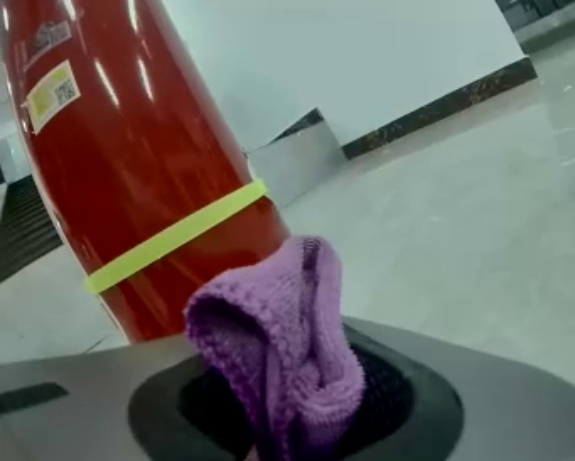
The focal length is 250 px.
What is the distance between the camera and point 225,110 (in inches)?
75.26

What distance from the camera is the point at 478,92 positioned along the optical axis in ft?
2.63

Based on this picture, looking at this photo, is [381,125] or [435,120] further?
[381,125]

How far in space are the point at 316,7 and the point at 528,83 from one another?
3.494ft

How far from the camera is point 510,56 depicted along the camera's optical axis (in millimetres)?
642

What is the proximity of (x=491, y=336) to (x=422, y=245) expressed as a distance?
15.0 cm

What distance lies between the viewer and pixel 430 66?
2.852 ft

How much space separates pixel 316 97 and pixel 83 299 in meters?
1.41

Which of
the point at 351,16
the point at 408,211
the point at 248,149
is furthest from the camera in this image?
the point at 248,149

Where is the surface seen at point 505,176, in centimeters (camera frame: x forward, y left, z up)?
(27.3, -29.4, 6.4)

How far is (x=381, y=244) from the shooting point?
32.7 centimetres

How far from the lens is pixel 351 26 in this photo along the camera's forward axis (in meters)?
0.97

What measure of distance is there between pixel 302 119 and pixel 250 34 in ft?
2.20

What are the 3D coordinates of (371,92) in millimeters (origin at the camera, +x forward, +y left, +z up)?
(1111, -420, 684)

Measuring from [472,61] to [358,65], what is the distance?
21.41 inches

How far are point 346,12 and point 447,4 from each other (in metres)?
0.48

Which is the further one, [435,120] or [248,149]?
[248,149]

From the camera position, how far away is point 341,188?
81.6cm

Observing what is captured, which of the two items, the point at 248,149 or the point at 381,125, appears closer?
the point at 381,125

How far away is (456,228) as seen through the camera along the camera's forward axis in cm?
25.2

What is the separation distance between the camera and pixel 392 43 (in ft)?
2.98

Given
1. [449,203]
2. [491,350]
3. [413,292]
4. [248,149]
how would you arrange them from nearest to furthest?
[491,350] → [413,292] → [449,203] → [248,149]

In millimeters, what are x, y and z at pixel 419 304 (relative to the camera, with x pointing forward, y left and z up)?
(196, -107, -64)
